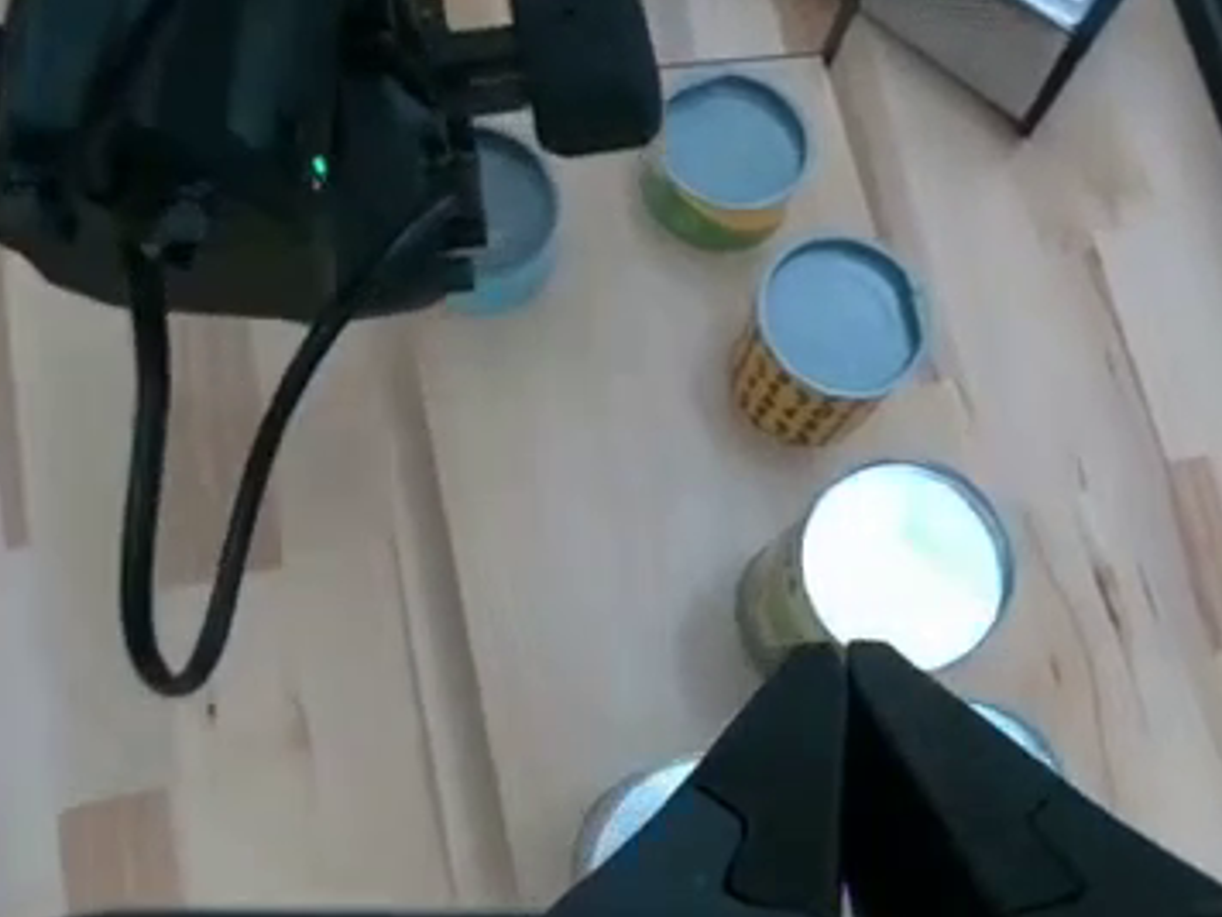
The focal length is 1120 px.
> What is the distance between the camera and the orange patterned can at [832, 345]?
approximately 40.2 cm
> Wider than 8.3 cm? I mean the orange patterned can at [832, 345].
no
